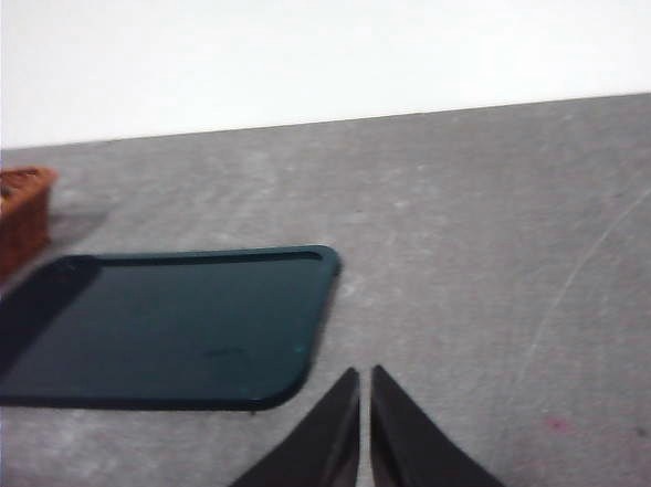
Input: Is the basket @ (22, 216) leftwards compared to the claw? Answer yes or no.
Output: Yes.
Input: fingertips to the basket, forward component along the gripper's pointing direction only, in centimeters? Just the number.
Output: 31.9
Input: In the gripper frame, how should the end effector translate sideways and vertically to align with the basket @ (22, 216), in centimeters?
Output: 29.7 left; 4.8 down
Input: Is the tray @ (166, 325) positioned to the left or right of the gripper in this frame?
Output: left
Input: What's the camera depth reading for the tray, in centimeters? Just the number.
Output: 35.2
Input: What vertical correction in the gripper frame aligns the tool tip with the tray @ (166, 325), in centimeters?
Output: 9.6 down
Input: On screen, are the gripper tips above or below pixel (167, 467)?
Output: Above.
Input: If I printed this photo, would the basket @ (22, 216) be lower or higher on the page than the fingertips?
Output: Higher.
